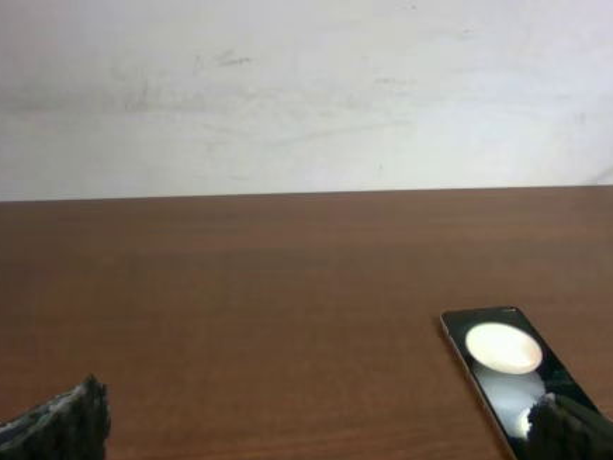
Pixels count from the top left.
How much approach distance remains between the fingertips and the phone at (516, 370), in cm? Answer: 18.6 cm.
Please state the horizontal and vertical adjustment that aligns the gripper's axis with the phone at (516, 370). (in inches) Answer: 5.3 in to the right, 5.7 in down.
